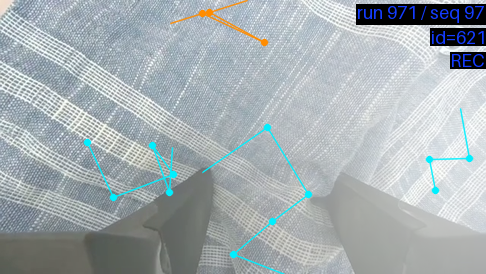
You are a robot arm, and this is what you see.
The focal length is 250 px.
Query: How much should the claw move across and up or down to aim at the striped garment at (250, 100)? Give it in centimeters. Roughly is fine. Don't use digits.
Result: one centimetre left and four centimetres up
